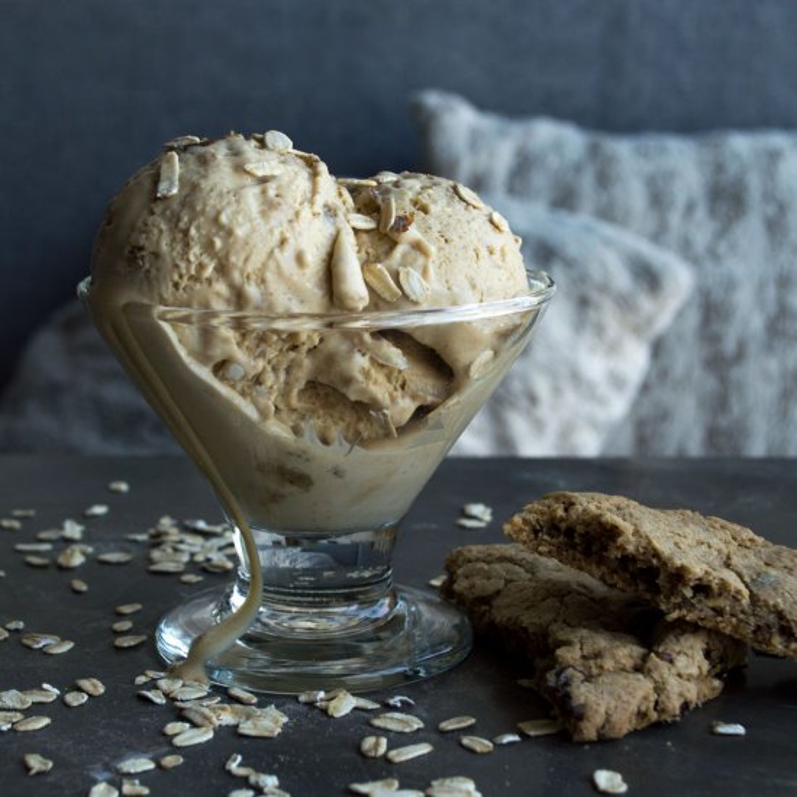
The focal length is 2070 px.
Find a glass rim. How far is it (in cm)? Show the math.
Location: (351, 320)
Edge pixels: (81, 299), (547, 303)
Apparent span = √((547 − 81)² + (303 − 299)²) = 466 px
Actual span ≈ 10.2 cm
Distance = focal length × actual span ÷ apparent span = 2070 × 10.2 ÷ 466 = 45.3 cm
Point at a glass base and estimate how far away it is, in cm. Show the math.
Location: (325, 655)
Edge pixels: (160, 647), (470, 644)
Apparent span = √((470 − 160)² + (647 − 644)²) = 310 px
Actual span ≈ 7.4 cm
Distance = focal length × actual span ÷ apparent span = 2070 × 7.4 ÷ 310 = 49.4 cm
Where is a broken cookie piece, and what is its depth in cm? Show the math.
Location: (589, 641)
Edge pixels: (447, 568), (707, 699)
Apparent span = √((707 − 447)² + (699 − 568)²) = 291 px
Actual span ≈ 6.6 cm
Distance = focal length × actual span ÷ apparent span = 2070 × 6.6 ÷ 291 = 46.9 cm
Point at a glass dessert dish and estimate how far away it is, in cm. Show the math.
Location: (318, 477)
Edge pixels: (313, 316), (318, 686)
Apparent span = √((318 − 313)² + (686 − 316)²) = 370 px
Actual span ≈ 8.6 cm
Distance = focal length × actual span ÷ apparent span = 2070 × 8.6 ÷ 370 = 48.1 cm
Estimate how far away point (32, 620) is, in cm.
52.0
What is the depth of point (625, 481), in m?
0.650
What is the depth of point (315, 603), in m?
0.499
